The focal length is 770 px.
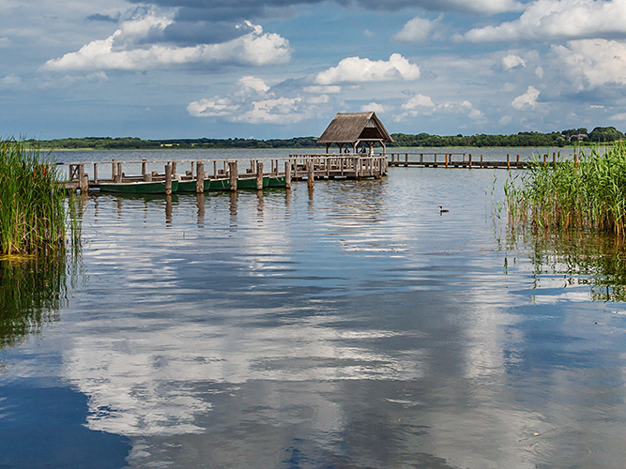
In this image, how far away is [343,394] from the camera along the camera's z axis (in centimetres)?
694

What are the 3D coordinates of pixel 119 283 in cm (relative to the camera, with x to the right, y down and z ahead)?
(-325, 81, 1323)

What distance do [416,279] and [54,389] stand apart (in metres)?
7.20

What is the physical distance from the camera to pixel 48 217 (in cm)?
1710

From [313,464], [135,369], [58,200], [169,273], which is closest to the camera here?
[313,464]

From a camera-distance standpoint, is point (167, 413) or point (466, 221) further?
point (466, 221)

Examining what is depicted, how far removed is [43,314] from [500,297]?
6.47 metres

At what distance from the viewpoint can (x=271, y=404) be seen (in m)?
6.72

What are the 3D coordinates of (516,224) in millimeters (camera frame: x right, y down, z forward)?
(5664, -287, 21166)

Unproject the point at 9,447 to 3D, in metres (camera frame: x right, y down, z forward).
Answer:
(-2.24, 1.58, 5.94)

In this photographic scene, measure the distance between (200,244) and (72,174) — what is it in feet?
59.4

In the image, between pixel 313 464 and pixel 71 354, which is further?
pixel 71 354

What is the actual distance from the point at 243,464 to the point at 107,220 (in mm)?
20242

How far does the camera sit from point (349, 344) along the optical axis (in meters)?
8.80

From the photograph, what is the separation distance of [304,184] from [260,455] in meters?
40.3

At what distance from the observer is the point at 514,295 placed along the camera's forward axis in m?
11.6

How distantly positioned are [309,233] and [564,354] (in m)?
13.1

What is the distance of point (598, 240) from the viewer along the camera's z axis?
17892mm

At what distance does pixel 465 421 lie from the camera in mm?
6263

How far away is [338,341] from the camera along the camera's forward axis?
8.94 metres

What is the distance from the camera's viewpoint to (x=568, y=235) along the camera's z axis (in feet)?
62.0

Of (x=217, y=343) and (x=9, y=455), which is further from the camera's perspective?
(x=217, y=343)

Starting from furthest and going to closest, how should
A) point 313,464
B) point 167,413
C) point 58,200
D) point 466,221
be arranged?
point 466,221, point 58,200, point 167,413, point 313,464
